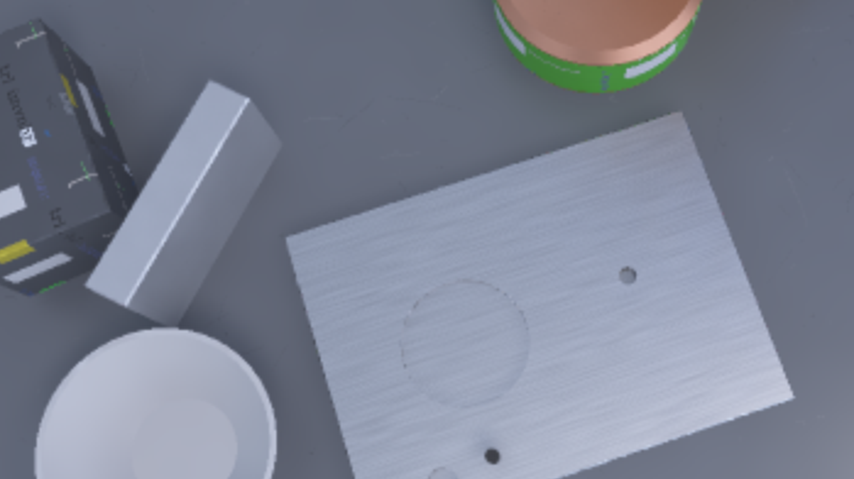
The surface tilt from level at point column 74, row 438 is 55 degrees.
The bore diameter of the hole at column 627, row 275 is 0.7 cm.
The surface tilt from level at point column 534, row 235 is 0 degrees.
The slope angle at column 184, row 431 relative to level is 0 degrees.
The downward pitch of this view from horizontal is 74 degrees.
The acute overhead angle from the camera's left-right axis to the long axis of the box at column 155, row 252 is 62 degrees.
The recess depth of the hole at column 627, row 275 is 0.7 cm.
